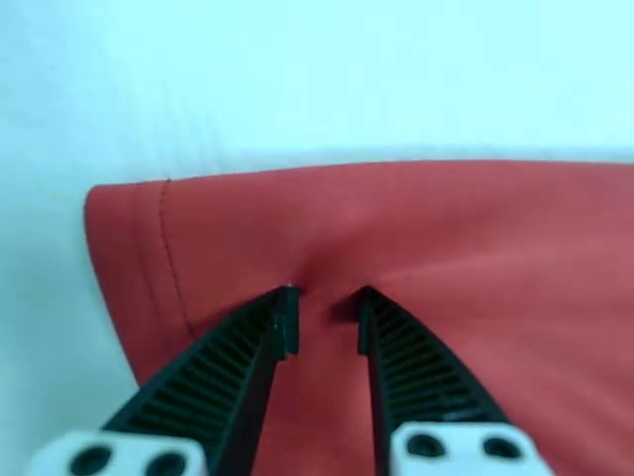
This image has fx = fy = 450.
Please report the distance between the lens and pixel (58, 178). [mm] Number only.
124
How far is pixel (194, 75) from pixel (308, 81) (mm)? Number only.
30
What's the depth to pixel (182, 289) (mm)? Number only.
123
